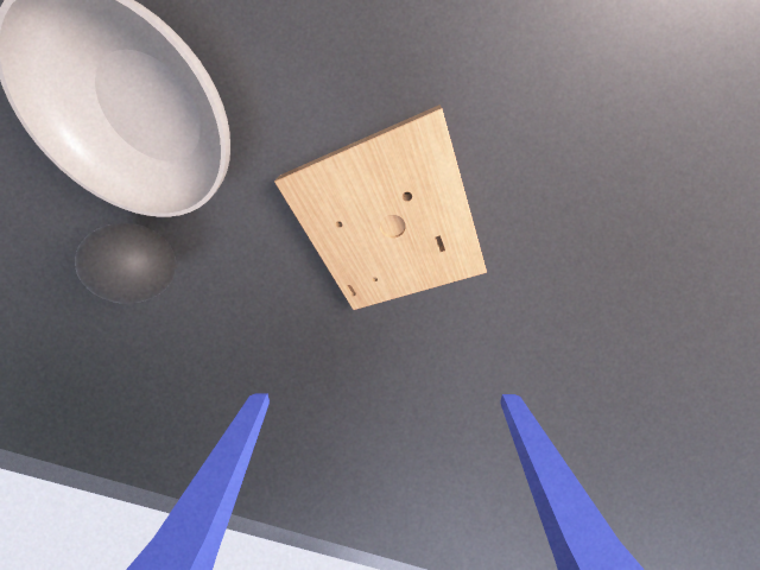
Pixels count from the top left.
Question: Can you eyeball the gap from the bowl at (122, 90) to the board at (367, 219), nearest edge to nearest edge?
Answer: 2.7 centimeters.

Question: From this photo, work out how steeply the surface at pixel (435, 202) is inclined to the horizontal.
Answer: 0 degrees.

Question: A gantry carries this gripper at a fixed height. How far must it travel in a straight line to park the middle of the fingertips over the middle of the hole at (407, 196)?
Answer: 1.9 centimeters.

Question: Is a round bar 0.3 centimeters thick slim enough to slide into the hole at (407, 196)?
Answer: Yes.

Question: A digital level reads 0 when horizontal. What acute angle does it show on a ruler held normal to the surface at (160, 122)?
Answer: 90 degrees.

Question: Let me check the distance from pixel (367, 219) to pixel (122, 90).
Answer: 15.8 centimeters.

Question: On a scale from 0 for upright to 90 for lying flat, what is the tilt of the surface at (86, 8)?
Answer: 49 degrees.

